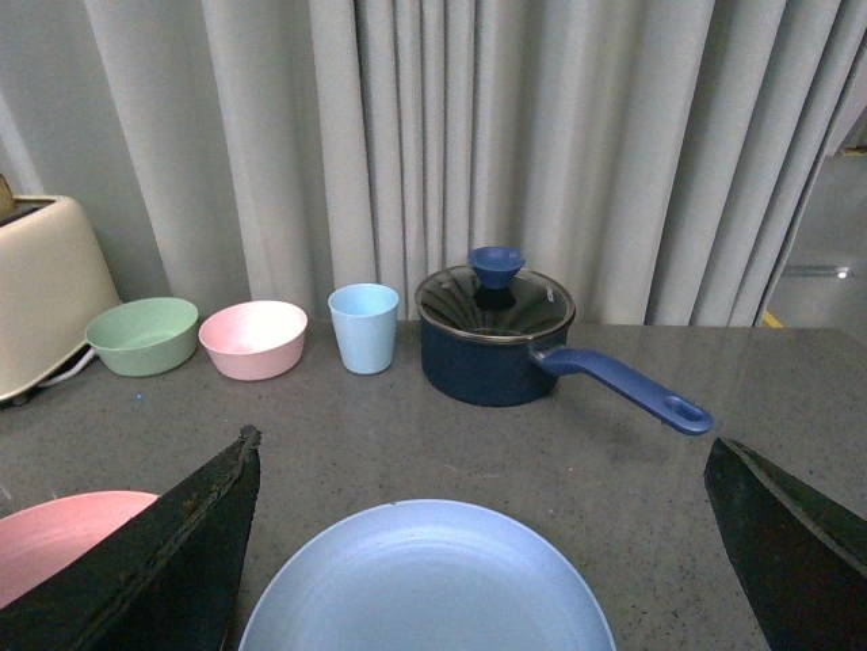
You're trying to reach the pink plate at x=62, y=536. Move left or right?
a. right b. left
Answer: b. left
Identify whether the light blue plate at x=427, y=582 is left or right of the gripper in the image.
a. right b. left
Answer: b. left
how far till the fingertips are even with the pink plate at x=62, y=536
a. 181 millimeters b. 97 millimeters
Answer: a. 181 millimeters
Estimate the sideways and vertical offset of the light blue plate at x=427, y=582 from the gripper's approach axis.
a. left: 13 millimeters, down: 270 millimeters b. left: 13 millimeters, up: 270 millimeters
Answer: a. left: 13 millimeters, down: 270 millimeters
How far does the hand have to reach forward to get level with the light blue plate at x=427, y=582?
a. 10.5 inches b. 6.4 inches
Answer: b. 6.4 inches
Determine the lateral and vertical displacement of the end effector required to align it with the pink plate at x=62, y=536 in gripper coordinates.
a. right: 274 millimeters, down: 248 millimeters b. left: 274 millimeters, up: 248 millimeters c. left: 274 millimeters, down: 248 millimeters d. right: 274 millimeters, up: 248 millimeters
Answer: c. left: 274 millimeters, down: 248 millimeters
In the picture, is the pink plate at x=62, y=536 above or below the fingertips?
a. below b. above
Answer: a. below
